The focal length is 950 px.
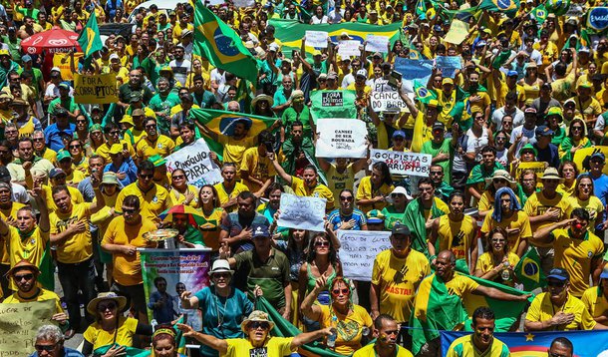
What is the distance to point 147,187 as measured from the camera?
10.7 metres

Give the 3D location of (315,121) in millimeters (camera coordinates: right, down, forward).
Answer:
(171, -856, 14227)

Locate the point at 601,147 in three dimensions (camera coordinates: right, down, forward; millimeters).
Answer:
(4103, -433, 13141)

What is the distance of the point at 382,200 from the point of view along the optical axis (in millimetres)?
11266

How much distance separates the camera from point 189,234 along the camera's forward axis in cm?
988

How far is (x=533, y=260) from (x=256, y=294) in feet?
9.20

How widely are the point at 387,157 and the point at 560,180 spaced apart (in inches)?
85.1

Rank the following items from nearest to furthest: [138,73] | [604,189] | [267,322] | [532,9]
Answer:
[267,322] < [604,189] < [138,73] < [532,9]

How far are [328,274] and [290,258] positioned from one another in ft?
2.33

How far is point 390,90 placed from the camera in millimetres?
14461

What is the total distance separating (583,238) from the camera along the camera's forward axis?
33.2ft

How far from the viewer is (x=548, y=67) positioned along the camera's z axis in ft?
58.8

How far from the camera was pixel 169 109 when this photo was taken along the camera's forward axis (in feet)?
49.3

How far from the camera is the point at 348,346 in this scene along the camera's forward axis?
8.71m

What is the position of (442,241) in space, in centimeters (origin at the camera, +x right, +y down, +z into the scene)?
(147, 67, 1016)

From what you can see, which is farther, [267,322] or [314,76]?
[314,76]

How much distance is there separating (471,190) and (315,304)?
13.0 ft

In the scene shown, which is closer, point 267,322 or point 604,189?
point 267,322

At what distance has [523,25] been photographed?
20859mm

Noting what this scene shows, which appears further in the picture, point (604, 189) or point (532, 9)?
point (532, 9)

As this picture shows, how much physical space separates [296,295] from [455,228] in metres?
1.91

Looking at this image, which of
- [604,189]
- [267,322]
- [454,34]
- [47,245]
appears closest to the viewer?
[267,322]

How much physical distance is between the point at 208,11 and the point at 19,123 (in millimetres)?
3312
